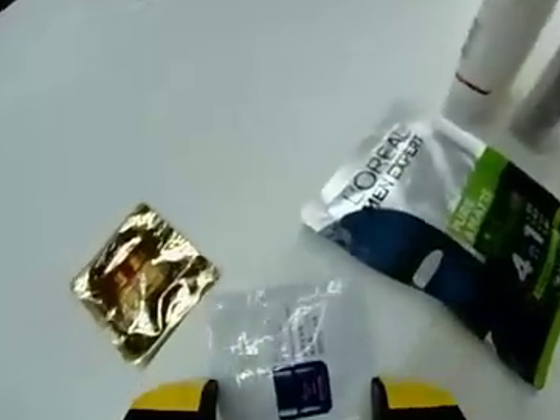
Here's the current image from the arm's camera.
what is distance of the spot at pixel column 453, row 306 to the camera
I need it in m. approx. 0.134m
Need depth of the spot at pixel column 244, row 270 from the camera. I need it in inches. approx. 6.0in
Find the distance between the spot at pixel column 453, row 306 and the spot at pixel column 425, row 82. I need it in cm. approx. 15.7cm
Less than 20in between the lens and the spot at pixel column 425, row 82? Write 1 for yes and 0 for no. 1
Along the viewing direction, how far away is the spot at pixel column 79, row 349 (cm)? approx. 13.5cm
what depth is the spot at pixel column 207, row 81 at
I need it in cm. approx. 21.4cm
